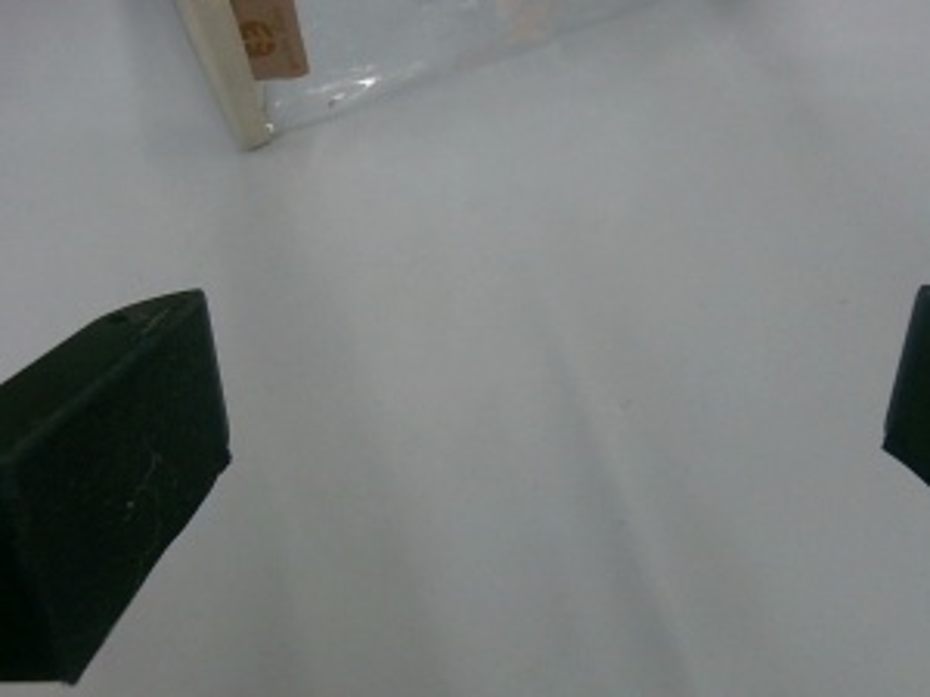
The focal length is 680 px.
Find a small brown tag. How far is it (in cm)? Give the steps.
Position in the image: (265, 7)
Opposite edges: (247, 40), (298, 27)
Size in the image = sqrt((298 - 247)**2 + (40 - 27)**2) = 53 px
Real size ~ 1.6 cm
Depth = focal length * real size / size in the image = 680 * 1.6 / 53 = 20.5 cm
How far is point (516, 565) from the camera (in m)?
0.192
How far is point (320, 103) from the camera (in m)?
0.244
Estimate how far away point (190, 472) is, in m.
0.080
